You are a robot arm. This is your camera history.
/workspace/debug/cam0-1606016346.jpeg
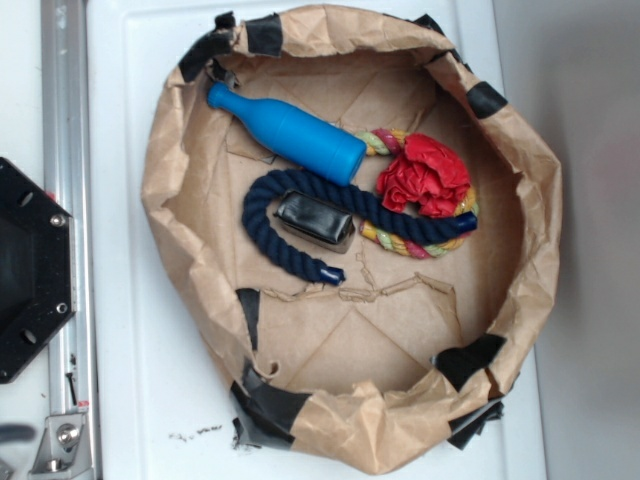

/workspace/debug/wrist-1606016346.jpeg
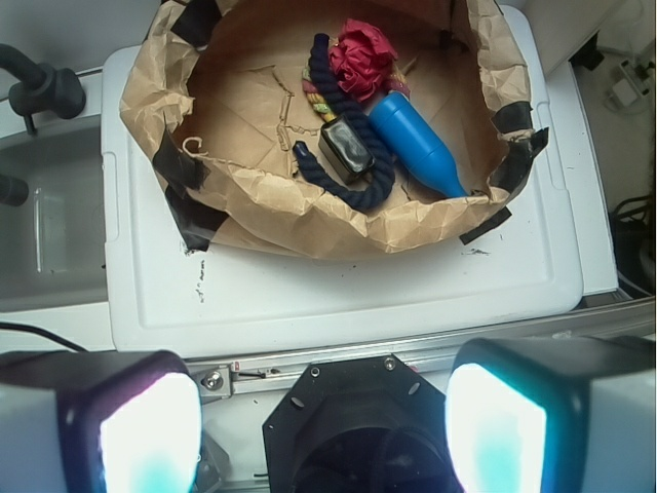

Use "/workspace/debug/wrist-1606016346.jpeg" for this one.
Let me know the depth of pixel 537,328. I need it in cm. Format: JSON {"result_cm": 30.7}
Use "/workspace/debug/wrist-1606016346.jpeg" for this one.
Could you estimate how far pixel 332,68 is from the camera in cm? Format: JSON {"result_cm": 29.6}
